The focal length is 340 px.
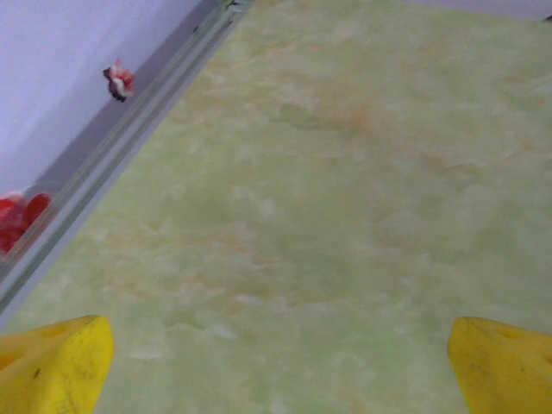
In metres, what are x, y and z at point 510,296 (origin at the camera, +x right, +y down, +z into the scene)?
(0.148, 0.057, 0.213)

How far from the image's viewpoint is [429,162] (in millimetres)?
270

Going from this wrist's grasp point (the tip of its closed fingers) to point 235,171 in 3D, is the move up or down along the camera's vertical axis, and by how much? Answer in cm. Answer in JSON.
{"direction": "up", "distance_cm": 5.9}

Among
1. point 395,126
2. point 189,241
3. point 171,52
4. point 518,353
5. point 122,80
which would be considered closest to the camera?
point 518,353

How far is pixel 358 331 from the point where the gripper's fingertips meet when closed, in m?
0.13

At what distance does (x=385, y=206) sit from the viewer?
0.25m

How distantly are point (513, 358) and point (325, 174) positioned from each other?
0.21m

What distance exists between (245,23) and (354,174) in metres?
0.24

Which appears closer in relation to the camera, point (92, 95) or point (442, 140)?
point (442, 140)

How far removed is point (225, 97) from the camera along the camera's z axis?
32.6cm

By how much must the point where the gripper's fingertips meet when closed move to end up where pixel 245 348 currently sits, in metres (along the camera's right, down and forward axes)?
(-0.020, 0.058, 0.113)

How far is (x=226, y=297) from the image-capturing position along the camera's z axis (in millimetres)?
226

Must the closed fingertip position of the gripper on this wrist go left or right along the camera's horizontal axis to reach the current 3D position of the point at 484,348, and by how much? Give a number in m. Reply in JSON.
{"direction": "right", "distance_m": 0.048}

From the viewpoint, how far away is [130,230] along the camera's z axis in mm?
258

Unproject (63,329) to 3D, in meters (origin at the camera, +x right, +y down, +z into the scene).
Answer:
(-0.051, 0.029, 0.080)

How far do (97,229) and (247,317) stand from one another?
138mm

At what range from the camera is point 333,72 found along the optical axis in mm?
334

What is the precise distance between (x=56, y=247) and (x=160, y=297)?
10.1cm

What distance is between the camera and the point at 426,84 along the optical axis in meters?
0.32

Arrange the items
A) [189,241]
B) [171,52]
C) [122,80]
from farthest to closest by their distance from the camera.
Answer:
[171,52], [122,80], [189,241]

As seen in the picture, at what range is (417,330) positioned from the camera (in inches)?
8.12

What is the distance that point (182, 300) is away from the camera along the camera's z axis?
0.23 metres

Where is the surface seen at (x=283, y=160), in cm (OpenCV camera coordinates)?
(0.6, -3.8, 28.1)

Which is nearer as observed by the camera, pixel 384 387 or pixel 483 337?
pixel 483 337

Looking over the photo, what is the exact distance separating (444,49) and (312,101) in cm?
15.1

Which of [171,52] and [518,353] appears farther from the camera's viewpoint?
[171,52]

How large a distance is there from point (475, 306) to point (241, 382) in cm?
15.2
